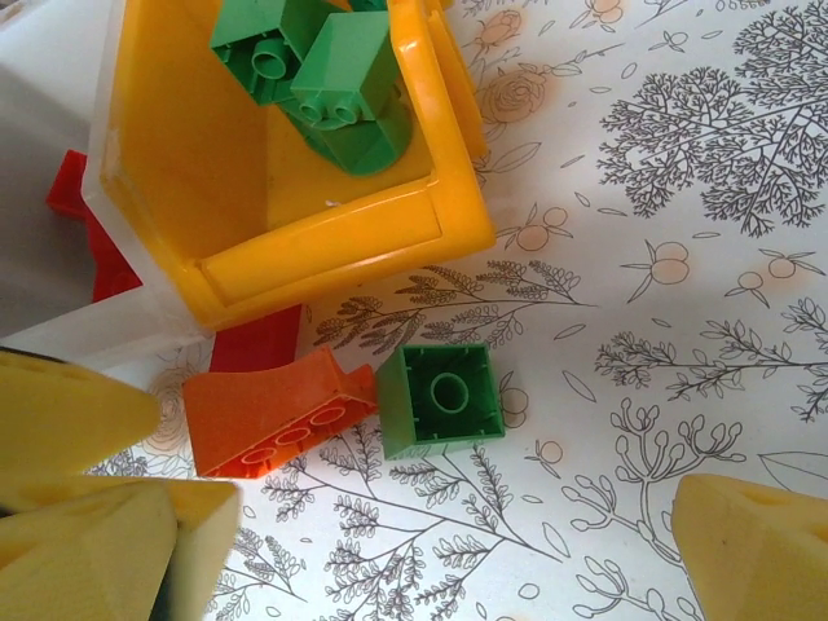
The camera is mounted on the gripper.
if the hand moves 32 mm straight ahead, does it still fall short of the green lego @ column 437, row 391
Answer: Yes
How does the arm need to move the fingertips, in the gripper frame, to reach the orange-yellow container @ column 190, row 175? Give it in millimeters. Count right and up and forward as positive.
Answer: (-92, 35, 137)
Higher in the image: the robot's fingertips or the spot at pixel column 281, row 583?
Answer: The robot's fingertips
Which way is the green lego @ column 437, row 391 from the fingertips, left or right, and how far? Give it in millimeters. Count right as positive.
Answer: 6
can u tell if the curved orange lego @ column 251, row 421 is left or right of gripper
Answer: left
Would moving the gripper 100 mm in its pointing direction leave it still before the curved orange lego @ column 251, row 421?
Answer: No
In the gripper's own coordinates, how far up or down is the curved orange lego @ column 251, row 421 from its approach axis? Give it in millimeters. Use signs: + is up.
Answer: -36
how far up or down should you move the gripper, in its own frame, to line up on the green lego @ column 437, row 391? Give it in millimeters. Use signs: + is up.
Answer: -21
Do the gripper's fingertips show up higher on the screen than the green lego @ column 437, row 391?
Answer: No
